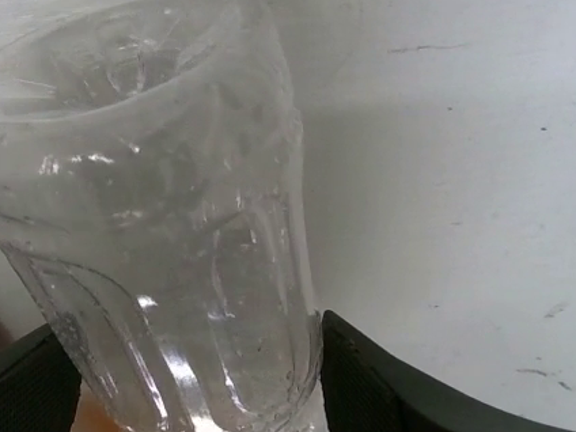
Q1. Sighting down the gripper, is the bottle at <122, 144> within 32 mm of that line? Write 1 for yes and 0 for no.
A1. 0

Q2. Distance from the jaw tips to the bottle at <122, 144> along the approach axis? Report lengths in mm.
A2. 5 mm

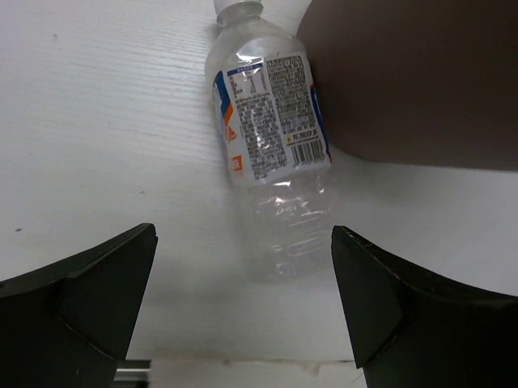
Q3. Sighting down the gripper, is the bottle at <257, 72> within 18 mm of that line? Write 1 for yes and 0 for no.
A3. 0

Q4. Distance from the jaw tips to the bottle at <257, 72> along the approach axis? Report lengths in mm.
A4. 90 mm

